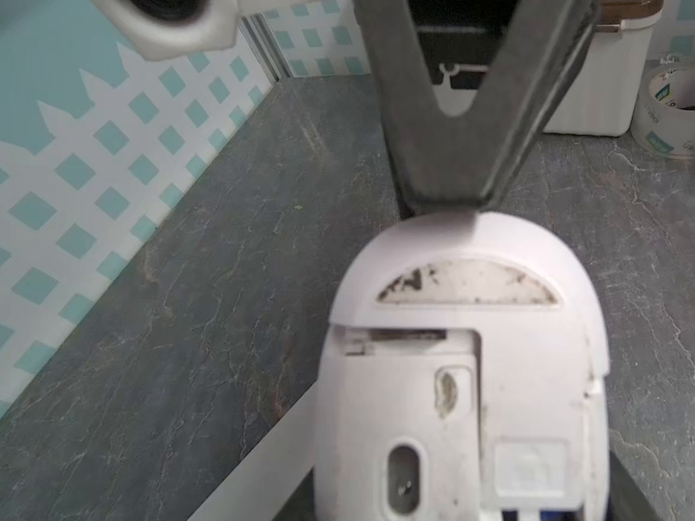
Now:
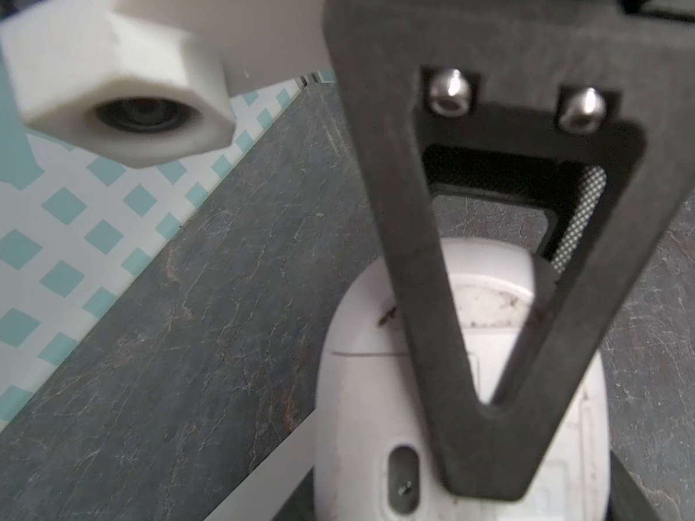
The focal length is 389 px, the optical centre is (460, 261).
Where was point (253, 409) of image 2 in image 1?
[241, 400]
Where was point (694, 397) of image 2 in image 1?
[668, 356]
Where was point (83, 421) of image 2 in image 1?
[66, 426]
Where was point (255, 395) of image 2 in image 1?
[242, 386]
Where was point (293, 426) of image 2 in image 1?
[282, 413]
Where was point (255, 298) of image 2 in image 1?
[237, 292]
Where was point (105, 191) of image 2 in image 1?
[74, 195]
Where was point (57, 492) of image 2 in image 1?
[43, 497]
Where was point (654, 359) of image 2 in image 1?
[630, 323]
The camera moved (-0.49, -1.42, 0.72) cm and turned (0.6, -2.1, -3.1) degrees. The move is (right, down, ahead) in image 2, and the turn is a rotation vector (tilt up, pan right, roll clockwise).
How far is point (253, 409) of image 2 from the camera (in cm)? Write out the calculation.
Match in image 1: (241, 400)
Lens distortion: small, but non-square pixels can throw off triangulation
Depth by eye ≈ 35.2 cm
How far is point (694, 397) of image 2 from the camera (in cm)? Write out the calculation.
Match in image 1: (668, 356)
Lens distortion: small, but non-square pixels can throw off triangulation
Depth by eye ≈ 29.5 cm
